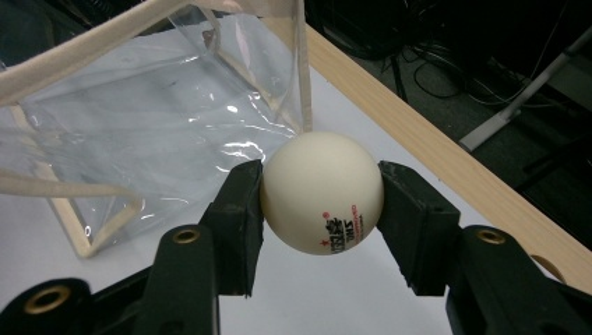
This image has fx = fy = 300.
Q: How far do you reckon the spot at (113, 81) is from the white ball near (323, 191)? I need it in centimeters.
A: 38.0 cm
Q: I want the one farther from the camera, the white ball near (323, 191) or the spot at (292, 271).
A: The spot at (292, 271)
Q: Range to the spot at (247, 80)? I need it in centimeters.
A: 39.9 cm
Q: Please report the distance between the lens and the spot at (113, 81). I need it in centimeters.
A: 36.4 cm
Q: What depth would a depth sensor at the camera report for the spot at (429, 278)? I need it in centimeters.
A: 7.4 cm
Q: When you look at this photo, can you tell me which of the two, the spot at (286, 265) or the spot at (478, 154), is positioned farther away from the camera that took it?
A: The spot at (478, 154)
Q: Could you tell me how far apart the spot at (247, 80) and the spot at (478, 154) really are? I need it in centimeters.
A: 124.6 cm
